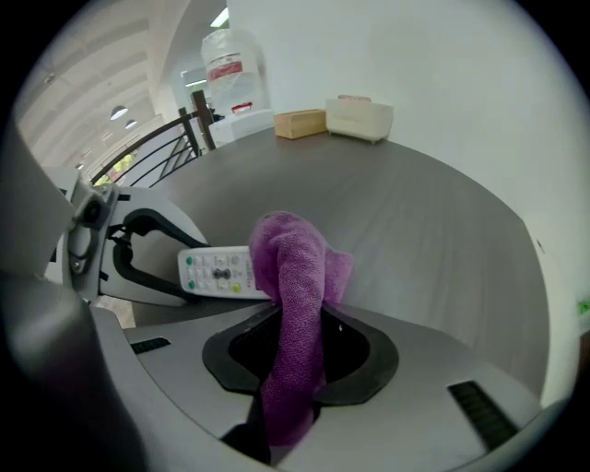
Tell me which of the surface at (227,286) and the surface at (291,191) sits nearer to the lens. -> The surface at (227,286)
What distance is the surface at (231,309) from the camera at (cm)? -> 13.1 centimetres
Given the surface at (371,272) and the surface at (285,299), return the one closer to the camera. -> The surface at (285,299)
